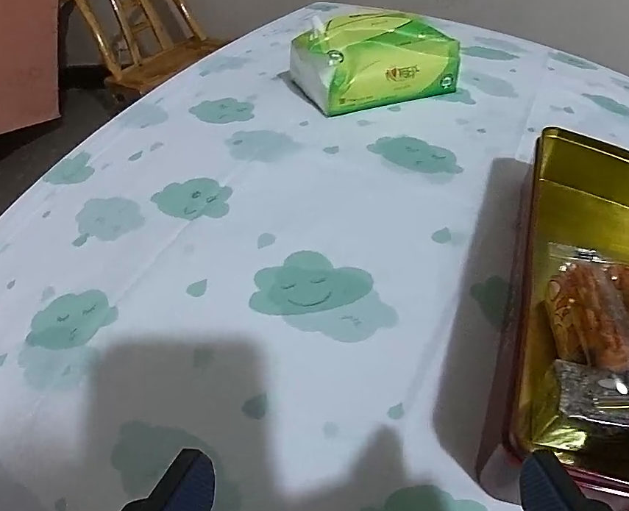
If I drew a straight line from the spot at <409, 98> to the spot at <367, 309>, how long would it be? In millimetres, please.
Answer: 234 millimetres
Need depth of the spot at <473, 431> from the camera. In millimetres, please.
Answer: 185 millimetres
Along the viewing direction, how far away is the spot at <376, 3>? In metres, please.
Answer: 1.204 metres
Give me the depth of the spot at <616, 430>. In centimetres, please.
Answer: 14.5 centimetres
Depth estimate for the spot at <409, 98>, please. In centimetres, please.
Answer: 38.6 centimetres
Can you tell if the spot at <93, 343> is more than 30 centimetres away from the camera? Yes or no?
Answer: no
